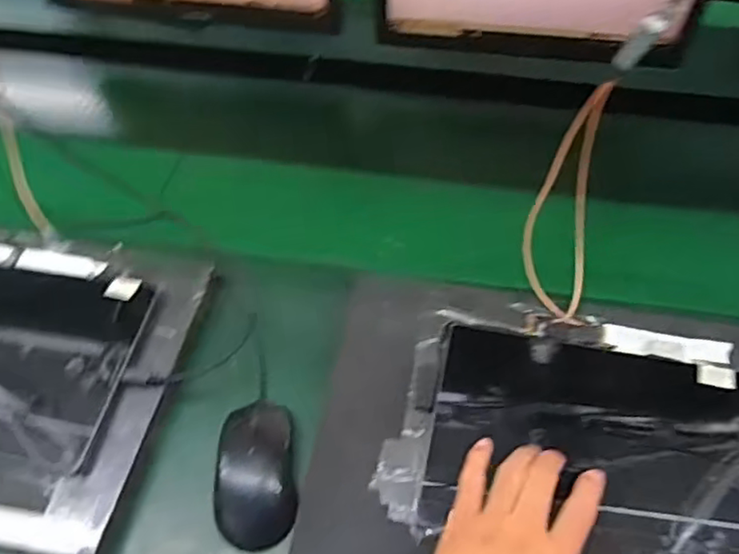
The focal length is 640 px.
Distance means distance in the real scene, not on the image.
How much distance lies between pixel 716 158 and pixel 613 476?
484 millimetres

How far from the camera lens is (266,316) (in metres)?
0.60

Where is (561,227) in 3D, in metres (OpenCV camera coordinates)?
(0.172, -0.044, 0.562)

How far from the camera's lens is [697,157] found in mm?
934

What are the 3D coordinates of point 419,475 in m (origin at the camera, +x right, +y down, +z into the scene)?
(0.038, 0.150, 0.487)

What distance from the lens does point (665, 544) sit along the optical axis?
439 millimetres

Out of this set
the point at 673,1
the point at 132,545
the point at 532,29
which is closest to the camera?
the point at 673,1

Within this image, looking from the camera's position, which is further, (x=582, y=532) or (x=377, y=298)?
(x=377, y=298)

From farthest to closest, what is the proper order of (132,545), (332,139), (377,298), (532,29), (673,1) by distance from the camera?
(332,139) > (532,29) > (377,298) > (132,545) > (673,1)

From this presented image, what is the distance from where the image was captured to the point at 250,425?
512 mm

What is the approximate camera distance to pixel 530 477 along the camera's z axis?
432 millimetres

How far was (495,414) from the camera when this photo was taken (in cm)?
101.9

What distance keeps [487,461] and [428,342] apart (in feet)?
0.40

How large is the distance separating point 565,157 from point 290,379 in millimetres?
301

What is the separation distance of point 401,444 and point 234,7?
0.58m

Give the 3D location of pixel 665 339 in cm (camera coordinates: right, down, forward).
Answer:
(25.1, 5.2, 53.5)

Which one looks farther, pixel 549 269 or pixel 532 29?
pixel 532 29

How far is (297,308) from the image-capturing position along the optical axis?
0.60m

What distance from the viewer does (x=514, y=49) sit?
2.471ft

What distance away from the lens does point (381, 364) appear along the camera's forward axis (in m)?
0.53

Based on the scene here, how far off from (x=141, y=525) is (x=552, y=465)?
306 millimetres

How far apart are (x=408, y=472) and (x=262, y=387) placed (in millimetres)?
152

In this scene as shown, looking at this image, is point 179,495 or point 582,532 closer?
point 582,532
